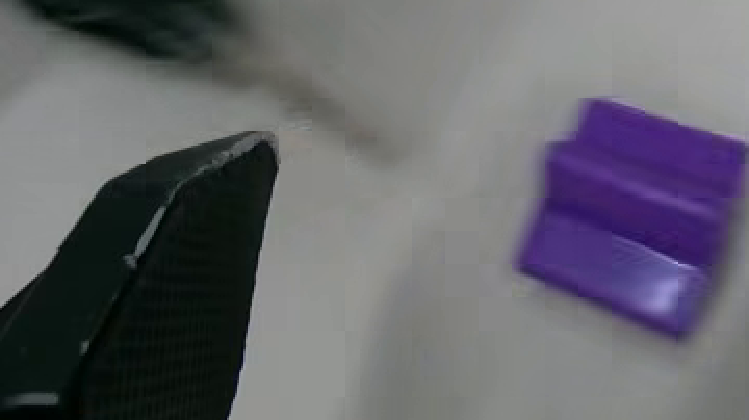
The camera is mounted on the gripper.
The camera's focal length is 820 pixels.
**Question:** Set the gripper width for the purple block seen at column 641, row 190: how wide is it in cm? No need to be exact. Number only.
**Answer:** 3

